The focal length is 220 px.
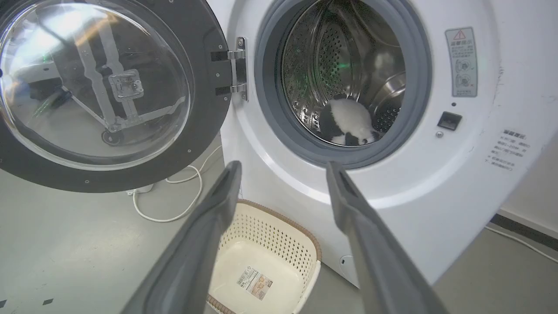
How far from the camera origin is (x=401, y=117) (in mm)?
315

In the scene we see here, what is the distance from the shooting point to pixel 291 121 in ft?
1.779

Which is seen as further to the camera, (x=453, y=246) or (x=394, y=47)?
(x=394, y=47)

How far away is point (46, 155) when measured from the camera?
1.117ft

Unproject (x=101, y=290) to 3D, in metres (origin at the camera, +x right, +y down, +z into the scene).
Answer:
(-0.457, 0.351, 0.529)

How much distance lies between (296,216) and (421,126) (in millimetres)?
368

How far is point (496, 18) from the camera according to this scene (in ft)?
0.660

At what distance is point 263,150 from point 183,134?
0.196 metres

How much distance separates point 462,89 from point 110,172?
2.012ft

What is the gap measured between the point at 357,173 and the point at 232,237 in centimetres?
42.7

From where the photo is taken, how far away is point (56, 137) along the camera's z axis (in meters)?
0.338

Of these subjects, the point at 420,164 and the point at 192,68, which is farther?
the point at 192,68

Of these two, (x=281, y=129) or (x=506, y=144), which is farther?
(x=281, y=129)

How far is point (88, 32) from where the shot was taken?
0.300 meters

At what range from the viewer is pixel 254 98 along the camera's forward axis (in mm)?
516

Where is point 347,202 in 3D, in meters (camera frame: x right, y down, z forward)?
(0.027, 0.018, 0.082)

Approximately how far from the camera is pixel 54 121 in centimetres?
32.8
